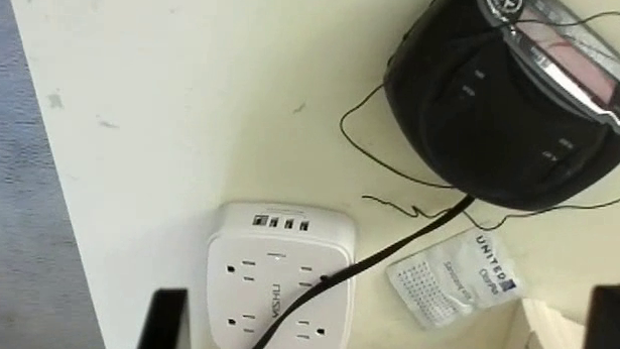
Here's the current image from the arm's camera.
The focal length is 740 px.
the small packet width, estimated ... 0.078 m
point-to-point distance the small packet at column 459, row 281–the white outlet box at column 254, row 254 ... 0.146 m
